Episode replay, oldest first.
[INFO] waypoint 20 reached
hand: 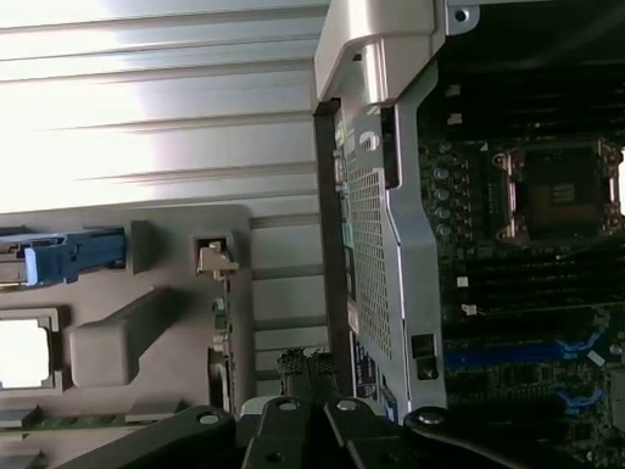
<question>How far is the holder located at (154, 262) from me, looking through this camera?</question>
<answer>Seen from the camera, the holder located at (154, 262) lies at a depth of 35.9 cm.</answer>
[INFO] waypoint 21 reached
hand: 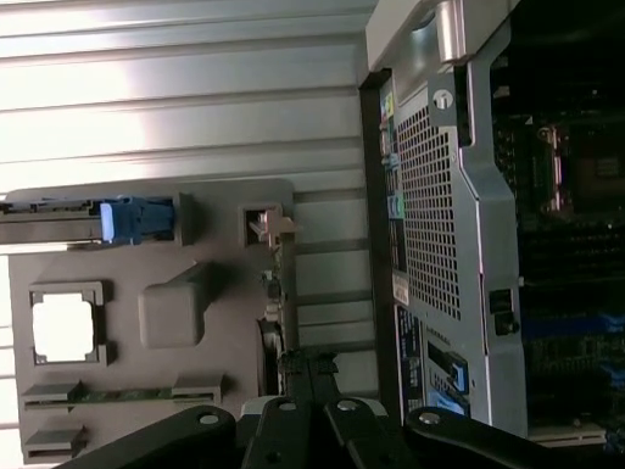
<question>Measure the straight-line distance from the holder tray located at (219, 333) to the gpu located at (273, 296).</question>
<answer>The holder tray located at (219, 333) and the gpu located at (273, 296) are 8.7 cm apart.</answer>
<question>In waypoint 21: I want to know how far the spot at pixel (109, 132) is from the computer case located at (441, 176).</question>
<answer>A straight line from the spot at pixel (109, 132) to the computer case located at (441, 176) would be 25.3 cm long.</answer>
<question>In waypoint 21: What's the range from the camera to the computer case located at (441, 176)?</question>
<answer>Looking through the camera, the computer case located at (441, 176) is about 24.7 cm away.</answer>
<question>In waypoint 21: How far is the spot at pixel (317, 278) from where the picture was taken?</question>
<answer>The z-distance from the camera to the spot at pixel (317, 278) is 37.5 cm.</answer>
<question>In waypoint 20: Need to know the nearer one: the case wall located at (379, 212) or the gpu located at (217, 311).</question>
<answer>For the case wall located at (379, 212) versus the gpu located at (217, 311), closer to the camera is the case wall.</answer>
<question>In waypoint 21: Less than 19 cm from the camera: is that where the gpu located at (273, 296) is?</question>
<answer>No.</answer>
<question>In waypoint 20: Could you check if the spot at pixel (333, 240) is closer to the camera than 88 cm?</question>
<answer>Yes.</answer>
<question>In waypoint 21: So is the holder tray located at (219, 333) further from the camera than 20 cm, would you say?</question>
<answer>Yes.</answer>
